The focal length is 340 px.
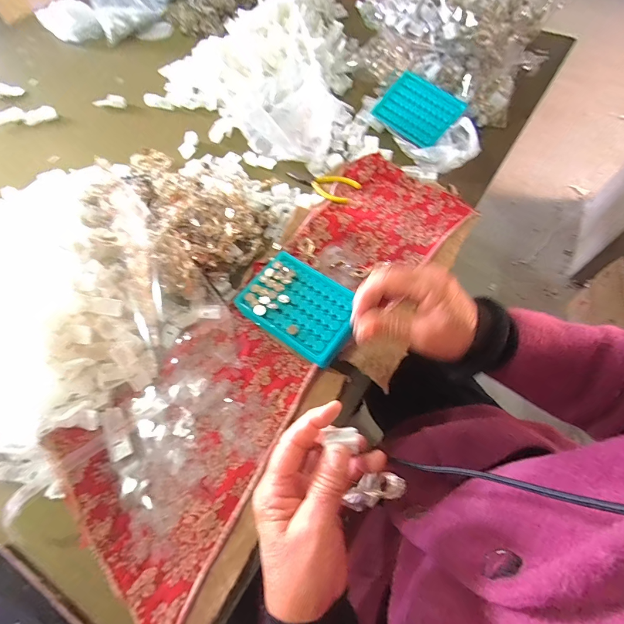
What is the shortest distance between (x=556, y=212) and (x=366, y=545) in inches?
60.19

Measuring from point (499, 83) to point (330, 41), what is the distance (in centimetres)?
34.8

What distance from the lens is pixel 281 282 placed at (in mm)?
418

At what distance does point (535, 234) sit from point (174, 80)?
1.34m

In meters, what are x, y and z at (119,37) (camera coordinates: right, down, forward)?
(-0.451, -0.643, 0.791)

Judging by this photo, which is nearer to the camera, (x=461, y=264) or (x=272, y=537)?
(x=272, y=537)

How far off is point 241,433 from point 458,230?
397 millimetres

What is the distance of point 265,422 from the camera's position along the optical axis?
0.37m

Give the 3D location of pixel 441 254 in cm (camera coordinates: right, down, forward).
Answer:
(17.8, -7.9, 46.5)

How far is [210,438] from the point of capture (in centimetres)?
36.2

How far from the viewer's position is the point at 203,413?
37.5cm

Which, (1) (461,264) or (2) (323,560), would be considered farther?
(1) (461,264)

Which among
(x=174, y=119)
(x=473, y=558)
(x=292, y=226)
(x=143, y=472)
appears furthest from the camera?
(x=174, y=119)

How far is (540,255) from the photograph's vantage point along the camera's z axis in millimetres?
1287

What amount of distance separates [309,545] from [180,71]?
2.723 ft

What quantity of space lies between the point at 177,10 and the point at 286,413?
101.1 cm

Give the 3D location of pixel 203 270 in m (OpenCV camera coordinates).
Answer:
(-0.140, -0.054, 0.436)

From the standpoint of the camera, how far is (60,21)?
81.2 centimetres

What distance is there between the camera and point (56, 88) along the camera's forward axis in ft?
2.34

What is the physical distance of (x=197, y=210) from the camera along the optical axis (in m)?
0.45

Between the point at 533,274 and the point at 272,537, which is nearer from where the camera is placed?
the point at 272,537

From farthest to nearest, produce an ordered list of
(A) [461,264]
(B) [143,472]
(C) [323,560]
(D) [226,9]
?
(A) [461,264] → (D) [226,9] → (B) [143,472] → (C) [323,560]

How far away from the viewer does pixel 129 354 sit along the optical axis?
15.23 inches
